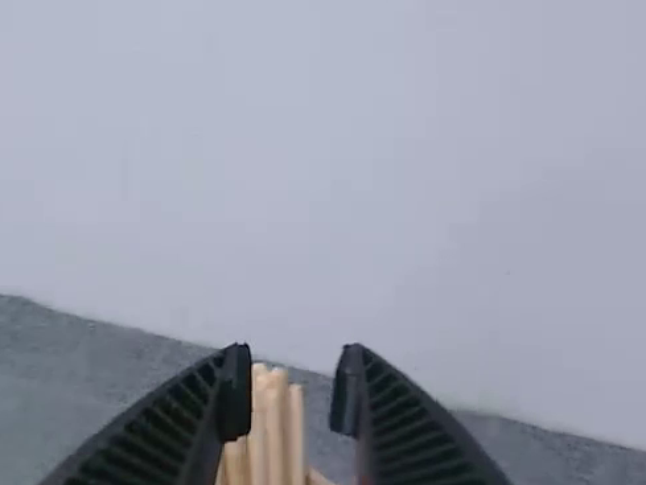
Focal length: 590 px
Query: What's the distance from my viewpoint to pixel [628, 271]?
1. 2.1 in
2. 4.2 in
3. 8.4 in
4. 16.6 in
Result: 4
Query: Work out whether pixel [385, 70] or pixel [439, 327] is the more distant one.
1. pixel [385, 70]
2. pixel [439, 327]
Result: 2
Query: does pixel [91, 57] exceed 40 in in distance from the camera
1. Yes
2. No
Result: 2
Query: How far does pixel [192, 40] lie from the point of view of this shot?
1. 15.9 in
2. 8.3 in
3. 30.3 in
Result: 1
